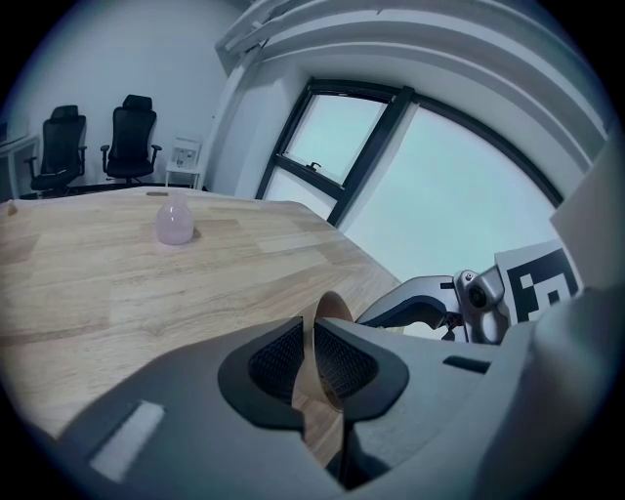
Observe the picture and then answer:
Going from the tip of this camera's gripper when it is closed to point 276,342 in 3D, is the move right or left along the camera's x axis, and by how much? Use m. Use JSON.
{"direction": "left", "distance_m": 0.026}

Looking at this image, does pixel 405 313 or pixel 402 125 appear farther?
pixel 402 125

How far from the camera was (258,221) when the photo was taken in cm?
45.0

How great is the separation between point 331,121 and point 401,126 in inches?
22.78

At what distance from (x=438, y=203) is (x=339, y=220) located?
661mm

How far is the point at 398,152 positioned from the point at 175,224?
116.6 cm

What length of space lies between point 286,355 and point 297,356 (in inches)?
0.62

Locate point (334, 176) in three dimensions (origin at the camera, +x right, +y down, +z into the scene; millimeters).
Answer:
(185, -551, 1083)

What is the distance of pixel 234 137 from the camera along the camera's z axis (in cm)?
131.4

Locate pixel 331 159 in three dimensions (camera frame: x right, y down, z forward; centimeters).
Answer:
(16.6, -69.8, 107.7)

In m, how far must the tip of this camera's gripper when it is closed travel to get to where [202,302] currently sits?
0.180

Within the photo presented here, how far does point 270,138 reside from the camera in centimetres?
120.7

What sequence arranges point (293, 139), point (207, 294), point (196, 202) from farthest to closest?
point (293, 139), point (196, 202), point (207, 294)

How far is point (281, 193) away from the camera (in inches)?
55.48

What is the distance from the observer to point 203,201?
1.280ft

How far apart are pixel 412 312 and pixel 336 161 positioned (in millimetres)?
1190

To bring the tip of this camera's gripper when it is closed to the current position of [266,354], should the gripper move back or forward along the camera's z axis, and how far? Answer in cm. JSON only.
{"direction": "back", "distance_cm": 4.8}

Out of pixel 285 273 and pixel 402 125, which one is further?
pixel 402 125

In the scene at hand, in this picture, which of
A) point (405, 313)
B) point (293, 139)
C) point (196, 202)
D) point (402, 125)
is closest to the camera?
point (405, 313)

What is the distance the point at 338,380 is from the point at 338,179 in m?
1.180

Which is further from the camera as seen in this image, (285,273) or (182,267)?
(285,273)

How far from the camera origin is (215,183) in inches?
66.11

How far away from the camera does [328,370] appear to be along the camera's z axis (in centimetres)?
8.1

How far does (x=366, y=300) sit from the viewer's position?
36.8 centimetres

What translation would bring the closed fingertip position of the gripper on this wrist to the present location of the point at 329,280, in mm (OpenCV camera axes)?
(40, 34, 255)

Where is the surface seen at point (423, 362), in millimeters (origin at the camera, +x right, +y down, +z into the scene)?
(44, 46, 40)

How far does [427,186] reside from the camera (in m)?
0.730
